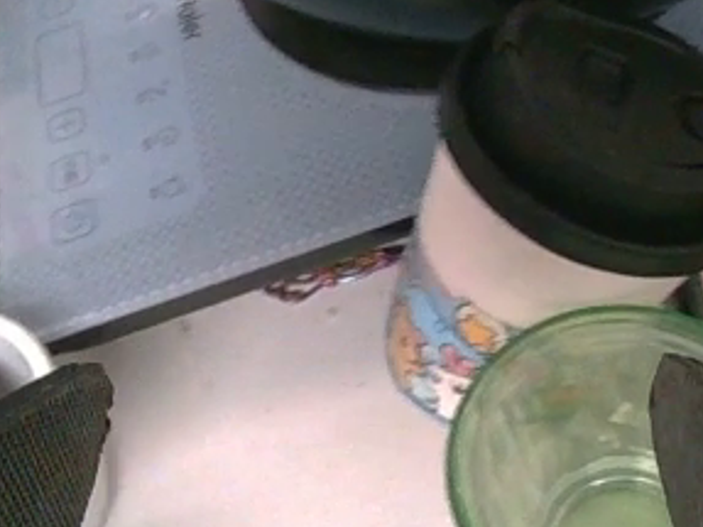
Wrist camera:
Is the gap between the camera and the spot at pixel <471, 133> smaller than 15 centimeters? No.
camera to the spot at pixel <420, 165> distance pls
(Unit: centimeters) 33.8 centimeters.
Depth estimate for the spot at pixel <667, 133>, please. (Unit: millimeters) 233 millimeters.
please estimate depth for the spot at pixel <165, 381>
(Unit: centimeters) 37.4 centimeters.
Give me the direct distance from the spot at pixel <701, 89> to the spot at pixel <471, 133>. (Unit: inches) 2.5 inches.
